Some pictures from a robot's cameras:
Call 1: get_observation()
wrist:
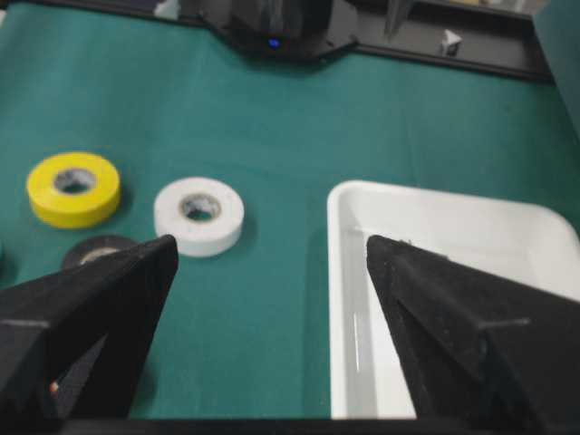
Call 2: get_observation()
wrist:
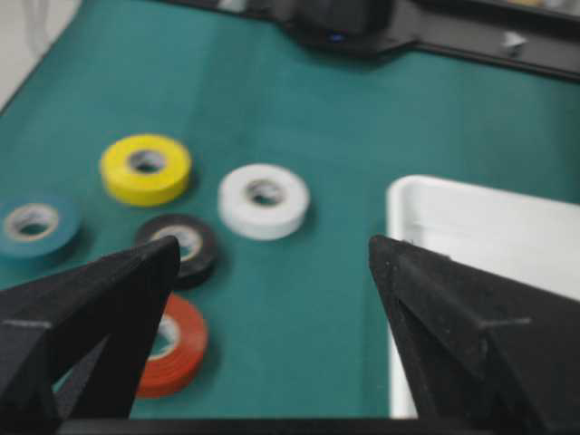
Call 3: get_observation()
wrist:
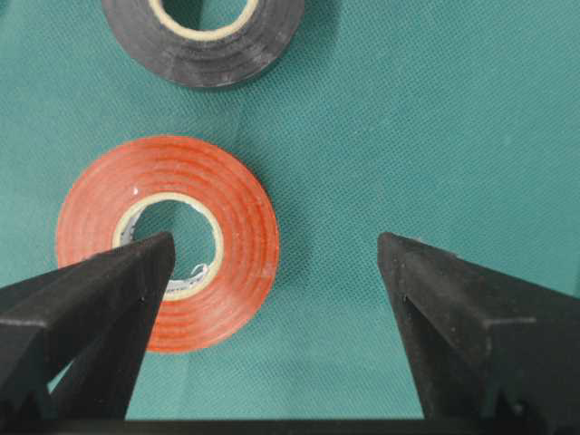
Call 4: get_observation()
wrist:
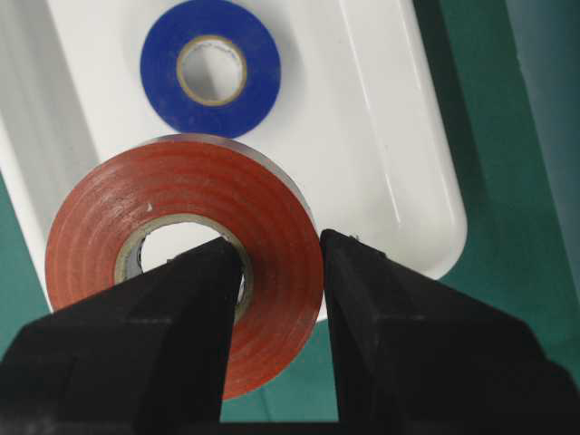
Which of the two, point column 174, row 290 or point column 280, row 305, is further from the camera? Point column 280, row 305
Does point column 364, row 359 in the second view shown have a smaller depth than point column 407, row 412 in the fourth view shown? No
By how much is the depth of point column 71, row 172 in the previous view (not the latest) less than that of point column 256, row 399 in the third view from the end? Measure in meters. 0.191 metres
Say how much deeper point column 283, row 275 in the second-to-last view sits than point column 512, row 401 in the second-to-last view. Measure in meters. 0.131 metres
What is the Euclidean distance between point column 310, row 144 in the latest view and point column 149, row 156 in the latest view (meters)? 0.209 metres
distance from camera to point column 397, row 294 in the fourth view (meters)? 0.100 metres
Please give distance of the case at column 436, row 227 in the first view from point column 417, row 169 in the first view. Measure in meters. 0.094 metres
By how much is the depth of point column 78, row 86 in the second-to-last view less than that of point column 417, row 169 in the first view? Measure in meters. 0.395 metres
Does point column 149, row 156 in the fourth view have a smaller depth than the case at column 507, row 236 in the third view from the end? Yes
